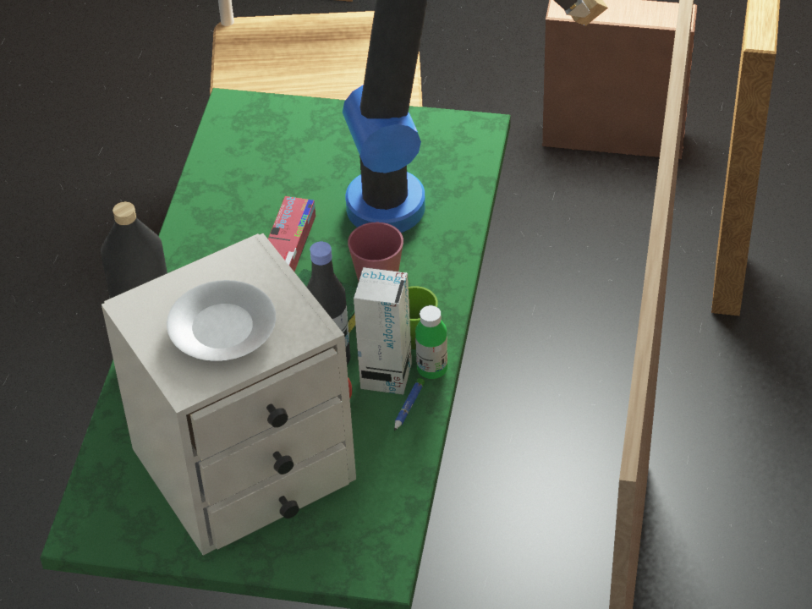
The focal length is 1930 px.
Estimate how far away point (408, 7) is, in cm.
278.0
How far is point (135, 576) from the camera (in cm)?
265.7
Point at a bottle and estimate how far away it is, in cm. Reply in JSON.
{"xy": [431, 343], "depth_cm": 280.4}
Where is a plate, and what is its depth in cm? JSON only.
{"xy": [221, 320], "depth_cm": 253.4}
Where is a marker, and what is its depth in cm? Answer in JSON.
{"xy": [408, 403], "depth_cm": 281.6}
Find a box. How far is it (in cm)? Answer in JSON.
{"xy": [383, 330], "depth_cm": 274.5}
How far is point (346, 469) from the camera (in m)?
2.690
